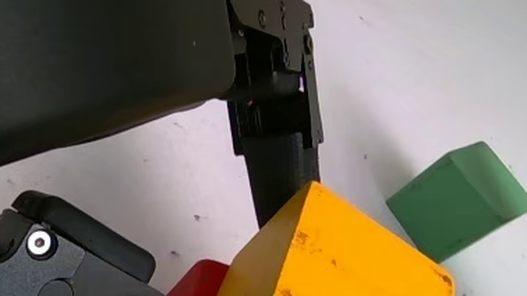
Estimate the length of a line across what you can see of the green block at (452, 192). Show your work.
Physical span: about 4.5 cm
Edges: (433, 165), (484, 236)
Span in pixels = sqrt((484 - 433)^2 + (236 - 165)^2) = 87 px
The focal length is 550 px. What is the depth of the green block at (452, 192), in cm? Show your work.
Distance = focal length * physical span / span in pixels = 550 * 4.5 / 87 = 28.4 cm
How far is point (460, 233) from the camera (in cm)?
29.3
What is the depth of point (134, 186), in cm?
23.3
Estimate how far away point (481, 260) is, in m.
0.333
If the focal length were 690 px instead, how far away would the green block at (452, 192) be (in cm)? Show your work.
Distance = focal length * physical span / span in pixels = 690 * 4.5 / 87 = 35.7 cm
